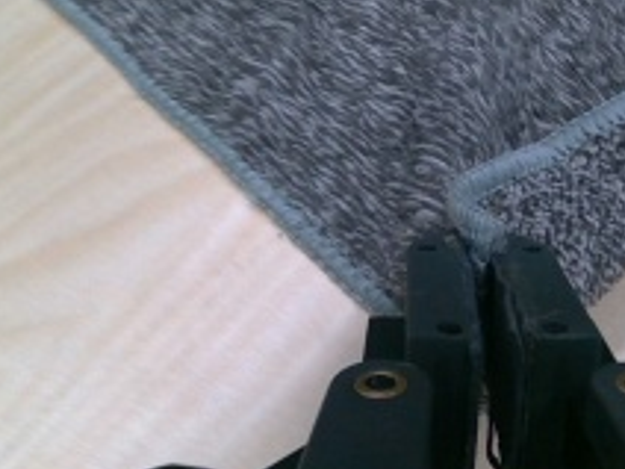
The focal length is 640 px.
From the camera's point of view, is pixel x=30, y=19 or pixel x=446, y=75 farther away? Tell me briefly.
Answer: Pixel x=30, y=19, by depth.
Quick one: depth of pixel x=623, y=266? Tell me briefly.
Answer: Depth: 4.7 inches.
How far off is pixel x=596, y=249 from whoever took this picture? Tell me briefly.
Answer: Roughly 4.7 inches.
